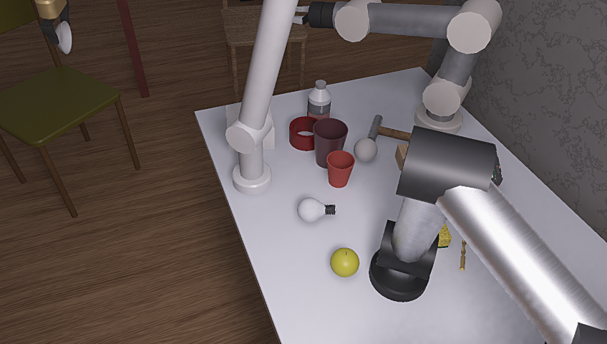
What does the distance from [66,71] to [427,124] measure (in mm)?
1686

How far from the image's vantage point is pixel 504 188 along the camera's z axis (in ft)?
3.864

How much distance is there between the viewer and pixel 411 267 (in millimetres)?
861

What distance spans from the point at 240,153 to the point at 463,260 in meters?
0.563

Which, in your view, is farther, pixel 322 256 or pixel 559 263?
pixel 322 256

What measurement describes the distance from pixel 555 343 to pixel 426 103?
87.3cm

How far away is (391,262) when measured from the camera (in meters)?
0.870

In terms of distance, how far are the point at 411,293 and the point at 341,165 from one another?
38.7cm

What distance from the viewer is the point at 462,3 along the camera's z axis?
137.3 cm

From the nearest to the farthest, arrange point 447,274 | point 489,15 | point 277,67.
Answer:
point 277,67 < point 447,274 < point 489,15

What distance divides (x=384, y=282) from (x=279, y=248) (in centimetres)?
24.3

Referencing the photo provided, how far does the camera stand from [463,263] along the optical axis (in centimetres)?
99.2

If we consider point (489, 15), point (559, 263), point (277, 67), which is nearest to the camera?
point (559, 263)

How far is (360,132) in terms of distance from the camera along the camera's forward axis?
131.5cm

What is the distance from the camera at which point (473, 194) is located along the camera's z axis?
0.540 metres

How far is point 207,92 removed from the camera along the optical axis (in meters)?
2.796

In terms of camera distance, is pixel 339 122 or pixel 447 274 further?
pixel 339 122

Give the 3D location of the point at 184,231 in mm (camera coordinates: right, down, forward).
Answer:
(-537, 269, 2026)

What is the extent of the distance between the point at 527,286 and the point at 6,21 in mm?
2110

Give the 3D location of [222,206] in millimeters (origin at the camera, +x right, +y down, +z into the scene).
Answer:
(-387, 165, 2140)

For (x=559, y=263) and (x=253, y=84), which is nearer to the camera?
(x=559, y=263)

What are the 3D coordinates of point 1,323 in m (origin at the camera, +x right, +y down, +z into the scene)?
(-1.134, 0.569, 1.690)

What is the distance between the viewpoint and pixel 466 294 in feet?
3.116
